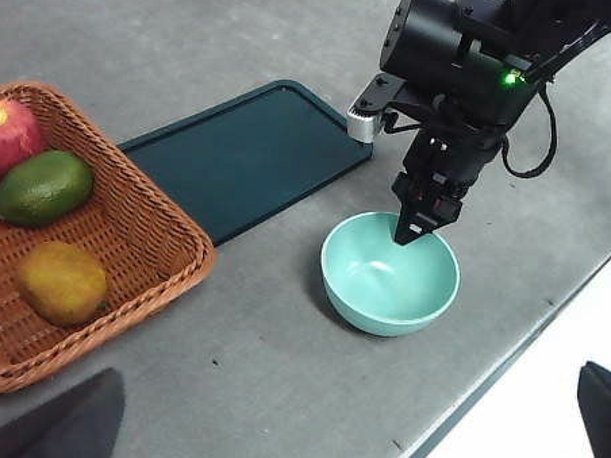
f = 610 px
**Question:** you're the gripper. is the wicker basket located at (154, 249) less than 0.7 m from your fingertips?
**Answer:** yes

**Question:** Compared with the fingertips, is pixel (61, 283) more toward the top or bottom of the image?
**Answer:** top

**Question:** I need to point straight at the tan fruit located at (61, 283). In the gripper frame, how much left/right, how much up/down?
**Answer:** left: 0.218 m, then down: 0.124 m

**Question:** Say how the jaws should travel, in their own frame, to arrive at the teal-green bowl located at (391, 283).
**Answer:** right: 0.034 m, then down: 0.171 m, then forward: 0.414 m

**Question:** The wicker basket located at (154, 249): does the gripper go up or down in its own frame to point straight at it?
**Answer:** down

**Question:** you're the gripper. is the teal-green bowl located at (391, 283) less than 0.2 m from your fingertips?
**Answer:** no

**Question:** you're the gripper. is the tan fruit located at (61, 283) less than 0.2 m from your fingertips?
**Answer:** no

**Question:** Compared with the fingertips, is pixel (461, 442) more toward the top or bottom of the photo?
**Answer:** bottom

